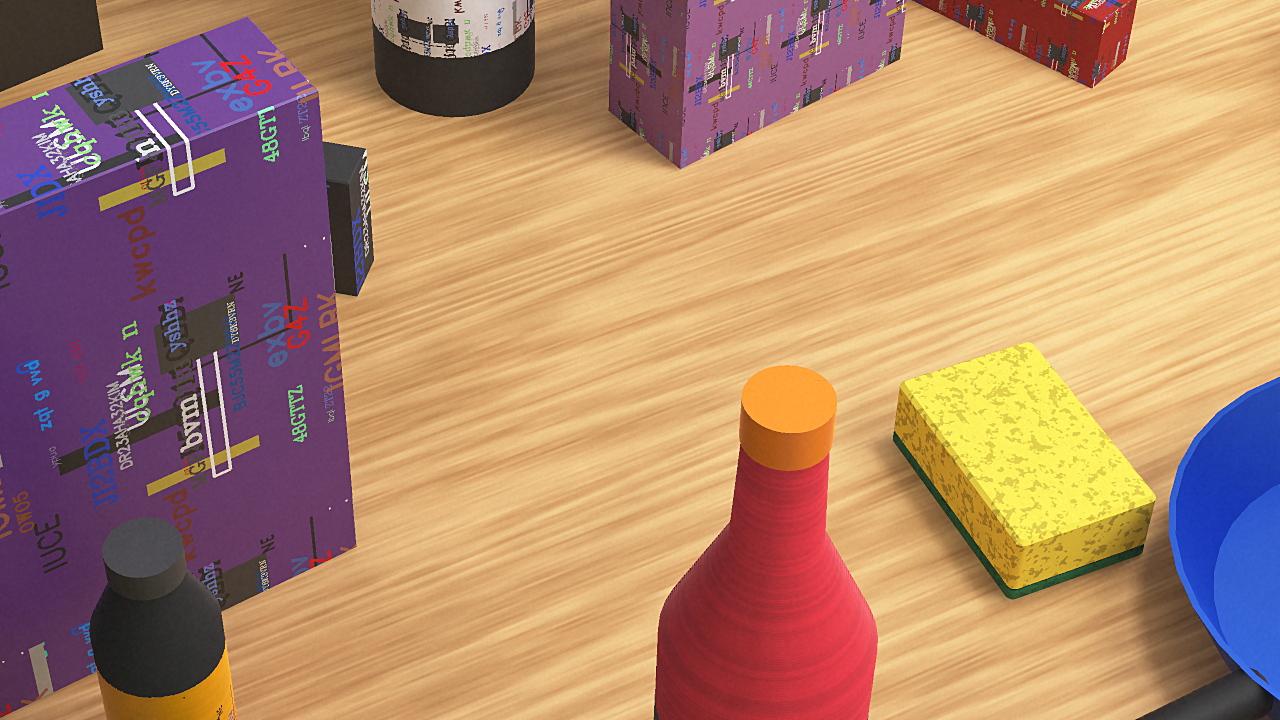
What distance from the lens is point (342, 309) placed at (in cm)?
125.2

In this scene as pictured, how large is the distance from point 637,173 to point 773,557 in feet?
1.768

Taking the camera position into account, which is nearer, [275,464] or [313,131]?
[313,131]

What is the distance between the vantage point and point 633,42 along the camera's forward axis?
4.316 feet

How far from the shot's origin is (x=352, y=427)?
1194mm

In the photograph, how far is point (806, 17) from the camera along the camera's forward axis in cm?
132.8

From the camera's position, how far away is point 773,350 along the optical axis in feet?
4.062

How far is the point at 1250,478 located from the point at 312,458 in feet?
1.411

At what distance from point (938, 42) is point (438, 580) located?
47.7 cm

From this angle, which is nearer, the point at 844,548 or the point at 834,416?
the point at 834,416

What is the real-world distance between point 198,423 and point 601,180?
0.358m

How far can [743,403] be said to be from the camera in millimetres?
788

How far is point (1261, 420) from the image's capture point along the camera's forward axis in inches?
45.86

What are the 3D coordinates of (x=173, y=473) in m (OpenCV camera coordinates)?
(-0.192, 0.047, 1.039)

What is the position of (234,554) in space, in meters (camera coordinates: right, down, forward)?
(-0.175, 0.084, 1.093)

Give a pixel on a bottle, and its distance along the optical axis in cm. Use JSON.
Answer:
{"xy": [158, 631], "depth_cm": 95.4}

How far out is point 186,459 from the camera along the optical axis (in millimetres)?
1038

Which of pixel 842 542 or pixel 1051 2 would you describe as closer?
pixel 842 542
